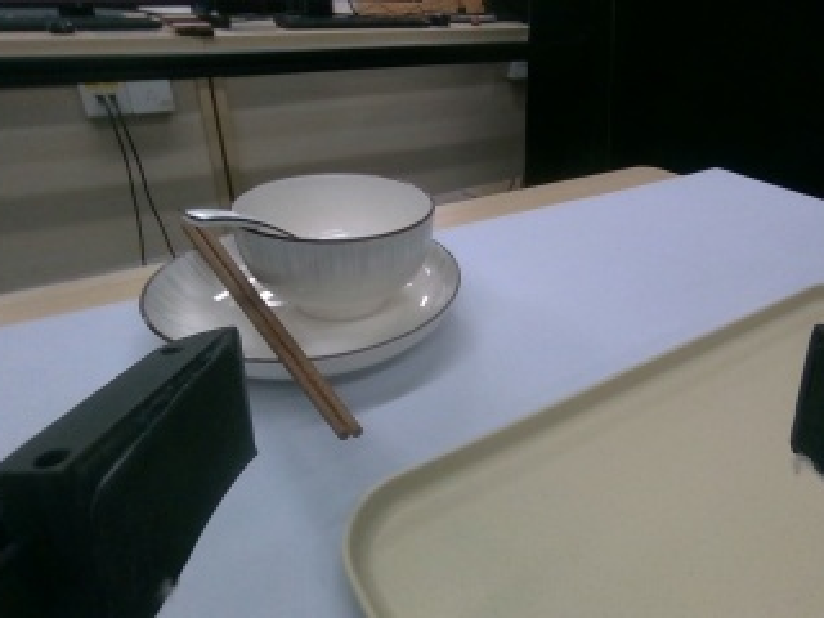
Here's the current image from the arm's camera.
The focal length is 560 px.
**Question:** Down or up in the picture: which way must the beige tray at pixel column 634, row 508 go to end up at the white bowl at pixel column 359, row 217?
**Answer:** up

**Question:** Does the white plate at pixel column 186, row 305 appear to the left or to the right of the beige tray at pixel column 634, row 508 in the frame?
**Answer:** left

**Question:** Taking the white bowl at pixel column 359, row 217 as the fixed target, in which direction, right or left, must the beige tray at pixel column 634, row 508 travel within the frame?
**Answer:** left

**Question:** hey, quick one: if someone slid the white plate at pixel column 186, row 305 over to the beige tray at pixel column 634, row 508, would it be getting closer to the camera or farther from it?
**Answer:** closer

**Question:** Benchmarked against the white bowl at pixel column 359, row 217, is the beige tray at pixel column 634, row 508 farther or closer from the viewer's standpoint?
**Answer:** closer

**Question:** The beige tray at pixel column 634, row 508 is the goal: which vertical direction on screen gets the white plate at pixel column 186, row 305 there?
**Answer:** down

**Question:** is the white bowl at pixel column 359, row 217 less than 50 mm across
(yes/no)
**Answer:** no

